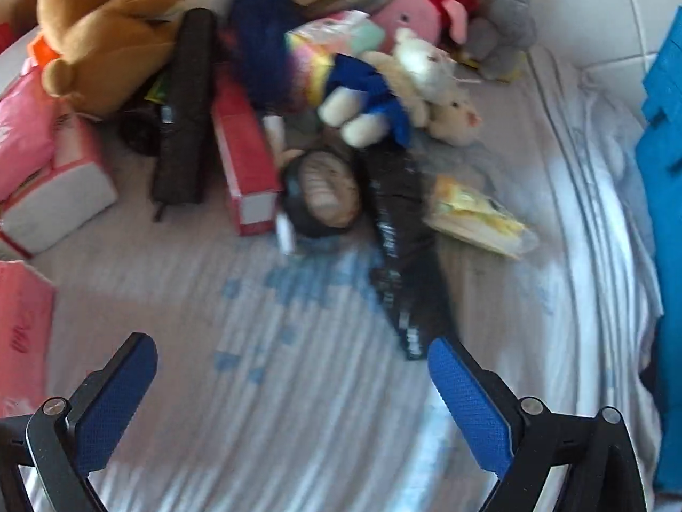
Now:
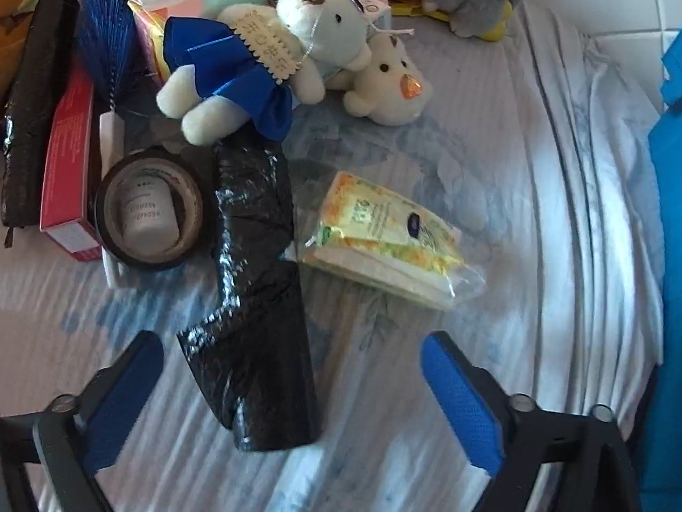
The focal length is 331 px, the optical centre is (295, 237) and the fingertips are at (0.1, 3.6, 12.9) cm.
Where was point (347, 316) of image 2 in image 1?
[457, 265]
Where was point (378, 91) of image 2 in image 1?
[451, 121]
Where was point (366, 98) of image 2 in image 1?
[444, 126]
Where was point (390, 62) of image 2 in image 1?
[458, 101]
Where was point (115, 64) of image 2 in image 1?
[276, 79]
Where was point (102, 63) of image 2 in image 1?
[264, 76]
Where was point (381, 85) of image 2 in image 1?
[454, 117]
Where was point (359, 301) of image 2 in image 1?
[462, 256]
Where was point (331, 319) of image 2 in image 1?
[449, 268]
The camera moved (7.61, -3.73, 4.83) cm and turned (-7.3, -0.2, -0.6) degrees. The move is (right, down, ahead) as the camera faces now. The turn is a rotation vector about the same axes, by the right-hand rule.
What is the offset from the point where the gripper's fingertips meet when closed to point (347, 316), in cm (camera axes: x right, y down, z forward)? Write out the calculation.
Match in image 1: (457, 265)
Lens distortion: too large to triangulate
Estimated depth ≈ 13.6 cm
Right of the camera = (x - centre x) * depth / focal length = (347 - 295) * 13.6 / 331 = 2.1 cm
Down from the camera = (y - centre y) * depth / focal length = (316 - 237) * 13.6 / 331 = 3.2 cm
Offset = (right, down, depth) - fingertips = (2.1, 3.2, 13.6) - (0.1, 3.6, 12.9) = (2.0, -0.4, 0.7) cm
If I closed now, would that point be between the fingertips? maybe
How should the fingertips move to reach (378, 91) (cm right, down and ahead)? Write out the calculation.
Match in image 1: (451, 121)
Lens distortion: too large to triangulate
Estimated depth ≈ 15.9 cm
Right of the camera ≈ 4.4 cm
Down from the camera ≈ -7.7 cm
Offset = (right, down, depth) - fingertips = (4.4, -7.7, 15.9) - (0.1, 3.6, 12.9) = (4.3, -11.3, 3.0) cm
If I closed now, would that point be between the fingertips? no
